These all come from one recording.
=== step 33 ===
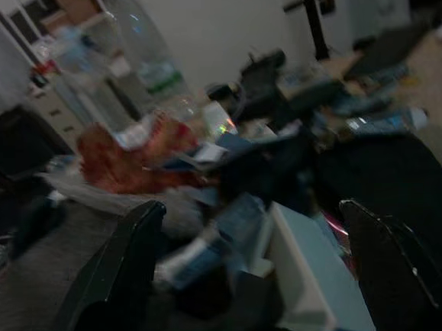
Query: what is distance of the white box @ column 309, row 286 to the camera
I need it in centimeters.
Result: 14.7
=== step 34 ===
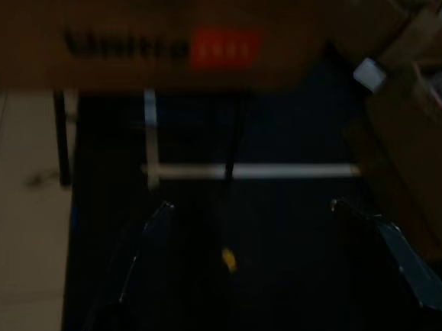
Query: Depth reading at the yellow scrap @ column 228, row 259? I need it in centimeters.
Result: 74.9
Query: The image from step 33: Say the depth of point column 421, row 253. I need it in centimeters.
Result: 7.0
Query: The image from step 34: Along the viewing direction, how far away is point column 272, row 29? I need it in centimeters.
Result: 37.2
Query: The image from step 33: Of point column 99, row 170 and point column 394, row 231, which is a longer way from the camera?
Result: point column 99, row 170
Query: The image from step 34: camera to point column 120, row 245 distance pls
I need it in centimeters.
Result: 9.2
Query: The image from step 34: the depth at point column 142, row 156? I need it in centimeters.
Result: 81.7
